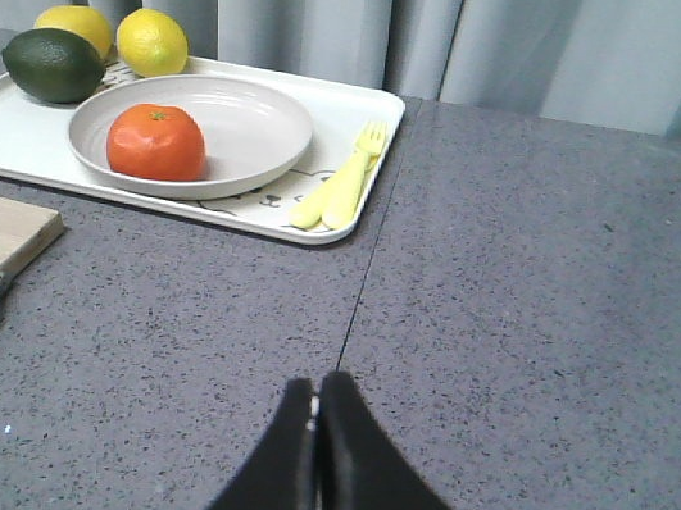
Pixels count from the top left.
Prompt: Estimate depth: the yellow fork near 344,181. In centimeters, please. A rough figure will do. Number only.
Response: 49

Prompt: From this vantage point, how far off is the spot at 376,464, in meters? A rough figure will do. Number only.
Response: 0.08

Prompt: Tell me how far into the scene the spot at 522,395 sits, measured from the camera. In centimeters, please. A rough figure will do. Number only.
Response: 35

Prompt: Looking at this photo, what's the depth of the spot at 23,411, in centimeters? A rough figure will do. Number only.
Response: 31

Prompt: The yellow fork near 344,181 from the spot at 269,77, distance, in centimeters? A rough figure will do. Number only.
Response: 22

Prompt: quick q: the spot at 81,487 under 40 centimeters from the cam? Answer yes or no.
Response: yes

